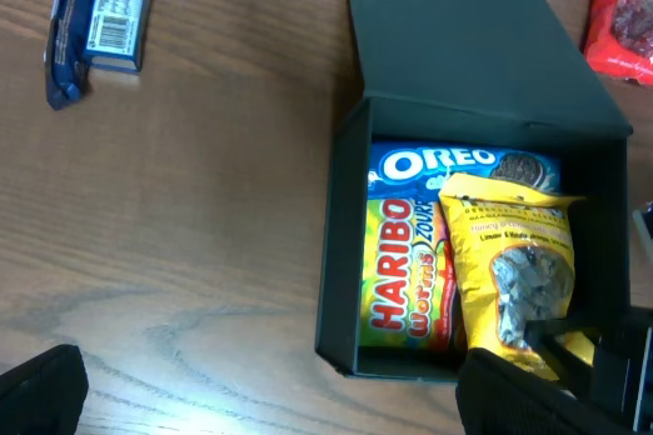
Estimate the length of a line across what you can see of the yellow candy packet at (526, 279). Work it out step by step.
Physical size ≈ 8.4 cm
Edges: (456, 268), (572, 287)
Size in the image = √((572 - 456)² + (287 - 268)²) = 118 px
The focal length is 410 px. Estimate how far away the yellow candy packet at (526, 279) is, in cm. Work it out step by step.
Distance = focal length · physical size / size in the image = 410 · 8.4 / 118 = 29.2 cm
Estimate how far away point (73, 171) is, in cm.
31.6
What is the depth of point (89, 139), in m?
0.320
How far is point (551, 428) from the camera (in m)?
0.064
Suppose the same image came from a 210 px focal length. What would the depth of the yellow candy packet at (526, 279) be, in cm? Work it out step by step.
Distance = focal length · physical size / size in the image = 210 · 8.4 / 118 = 14.9 cm
